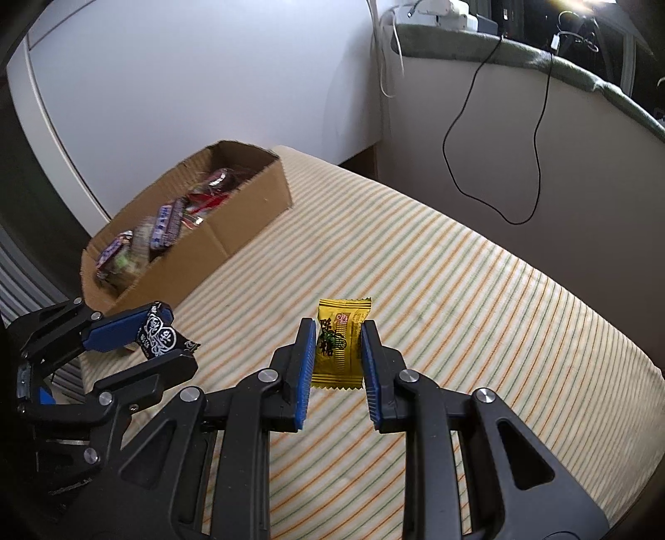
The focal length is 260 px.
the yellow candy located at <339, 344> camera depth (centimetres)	11.1
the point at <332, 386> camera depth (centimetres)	11.0
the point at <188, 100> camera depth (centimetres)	27.1
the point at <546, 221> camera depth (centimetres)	39.1
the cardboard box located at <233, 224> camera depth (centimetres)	22.9
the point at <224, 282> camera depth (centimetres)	23.1
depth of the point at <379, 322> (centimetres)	18.7
